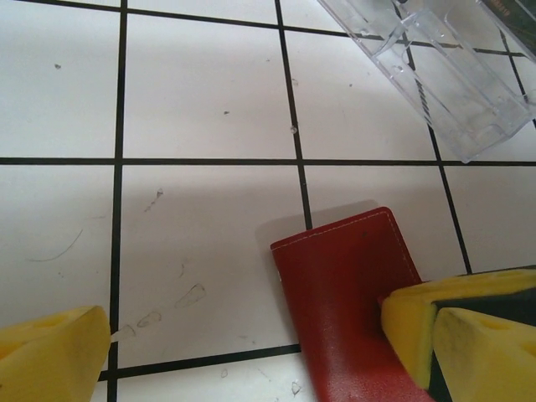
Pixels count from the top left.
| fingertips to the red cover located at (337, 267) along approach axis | 3 inches |
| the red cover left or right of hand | Right |
